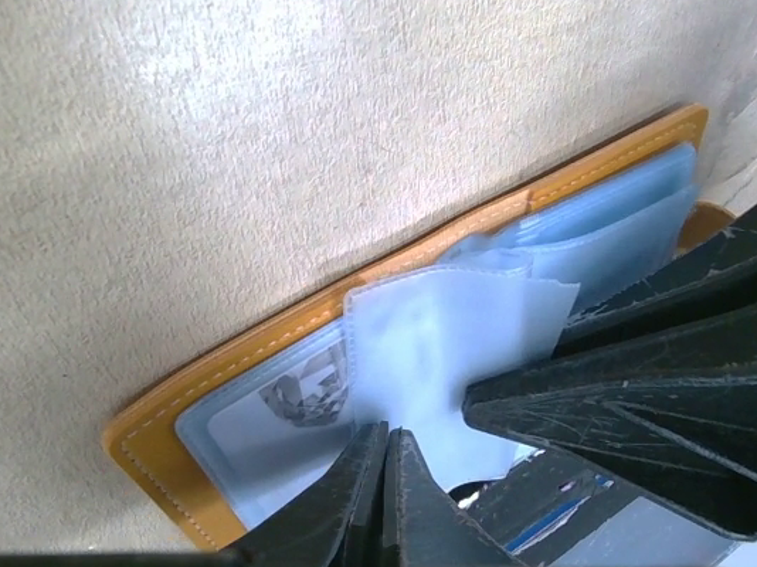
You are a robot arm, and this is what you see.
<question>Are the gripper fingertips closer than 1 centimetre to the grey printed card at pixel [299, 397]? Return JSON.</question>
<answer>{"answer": false}</answer>
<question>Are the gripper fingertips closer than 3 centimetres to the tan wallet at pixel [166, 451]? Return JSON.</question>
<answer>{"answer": false}</answer>
